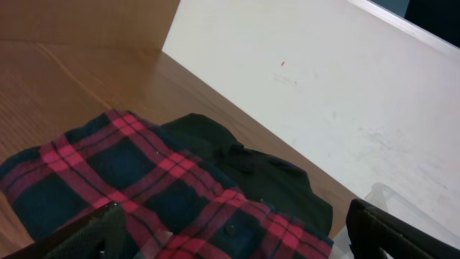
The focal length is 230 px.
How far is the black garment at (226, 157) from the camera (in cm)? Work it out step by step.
True size ≈ 32.3 cm
Opposite edges: (166, 124), (331, 215)
Apparent size = √((331 - 166)² + (215 - 124)²) = 188 px
Depth = focal length · true size / apparent size = 230 · 32.3 / 188 = 39.5 cm
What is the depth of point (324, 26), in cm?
52.9
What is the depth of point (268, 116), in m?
0.635
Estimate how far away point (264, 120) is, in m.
0.642
